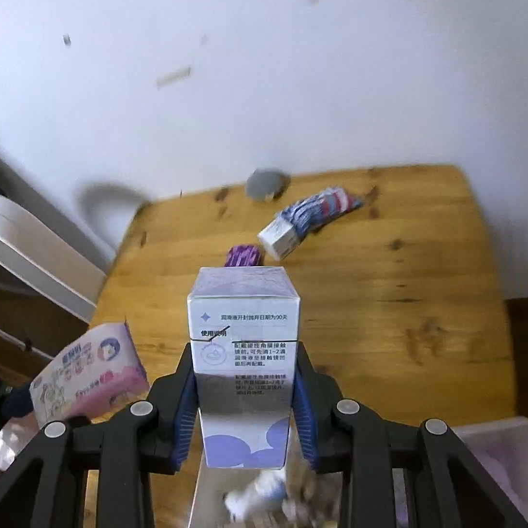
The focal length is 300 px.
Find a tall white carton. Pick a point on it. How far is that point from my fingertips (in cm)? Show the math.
Where the fingertips would meet: at (244, 347), depth ≈ 12.9 cm
Tall white carton: at (242, 311), depth ≈ 9.3 cm
Forward = object depth - fingertip depth = 9.3 - 12.9 = -3.6 cm
Right of the fingertips ≈ -0.1 cm
Down from the fingertips ≈ -2.2 cm
Straight-line distance = √(forward² + right² + down²) = √((-3.6)² + (-0.1)² + (-2.2)²) = 4.2 cm
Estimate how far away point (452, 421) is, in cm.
22.5
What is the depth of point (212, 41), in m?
0.34
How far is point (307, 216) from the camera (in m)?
0.43
